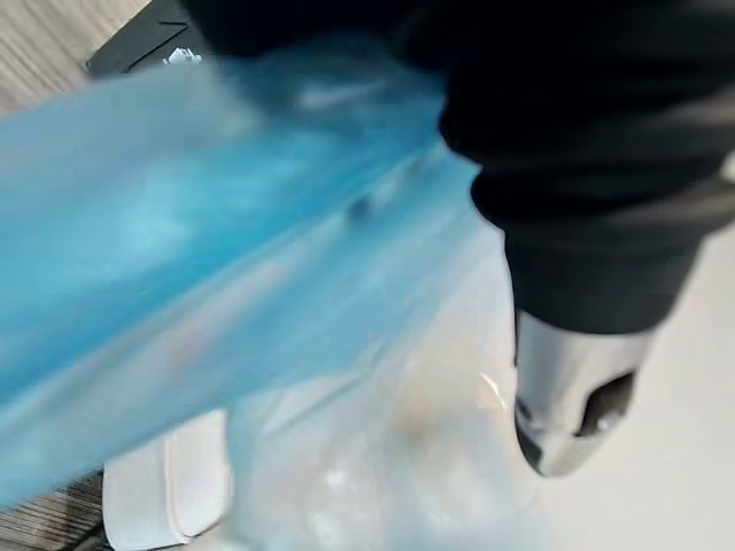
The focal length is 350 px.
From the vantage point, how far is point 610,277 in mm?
78

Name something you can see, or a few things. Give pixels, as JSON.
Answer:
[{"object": "blue bag", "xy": [173, 230]}]

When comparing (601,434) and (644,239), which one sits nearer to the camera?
(644,239)

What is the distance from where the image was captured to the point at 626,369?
0.319 ft

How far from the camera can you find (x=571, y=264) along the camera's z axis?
0.080 metres

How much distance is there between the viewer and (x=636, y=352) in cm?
9.4

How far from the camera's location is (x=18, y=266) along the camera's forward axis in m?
0.162

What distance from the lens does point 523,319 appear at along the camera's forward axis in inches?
3.88

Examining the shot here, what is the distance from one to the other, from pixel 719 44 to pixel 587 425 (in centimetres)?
10.0

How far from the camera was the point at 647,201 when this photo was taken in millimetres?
67

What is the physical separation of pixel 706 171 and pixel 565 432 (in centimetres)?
8.2

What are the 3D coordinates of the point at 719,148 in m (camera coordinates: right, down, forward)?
(0.061, -0.024, 0.061)

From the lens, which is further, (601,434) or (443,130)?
(601,434)

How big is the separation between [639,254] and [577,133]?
31 mm

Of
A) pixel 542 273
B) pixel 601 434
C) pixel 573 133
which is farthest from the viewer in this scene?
pixel 601 434

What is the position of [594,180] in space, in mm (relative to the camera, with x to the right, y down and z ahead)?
(41, -20, 67)

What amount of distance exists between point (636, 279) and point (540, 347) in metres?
0.030

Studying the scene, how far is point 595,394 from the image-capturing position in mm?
102
